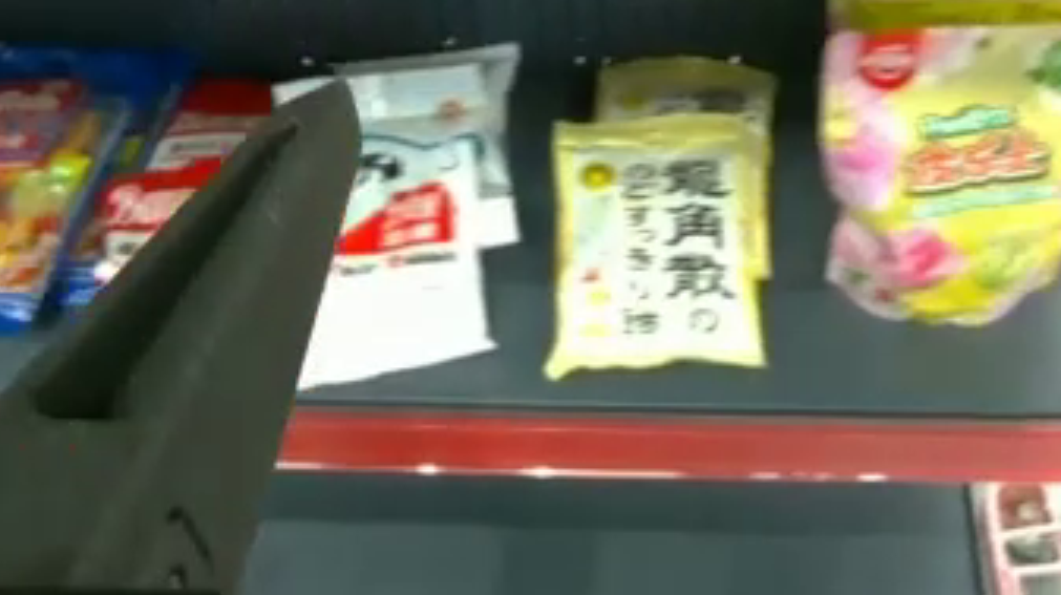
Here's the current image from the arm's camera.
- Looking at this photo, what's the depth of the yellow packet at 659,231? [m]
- 0.675 metres
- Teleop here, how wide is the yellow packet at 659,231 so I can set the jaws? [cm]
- 11.8 centimetres
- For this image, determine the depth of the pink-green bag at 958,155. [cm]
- 57.4 centimetres
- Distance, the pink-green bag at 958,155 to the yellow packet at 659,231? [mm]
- 200 millimetres
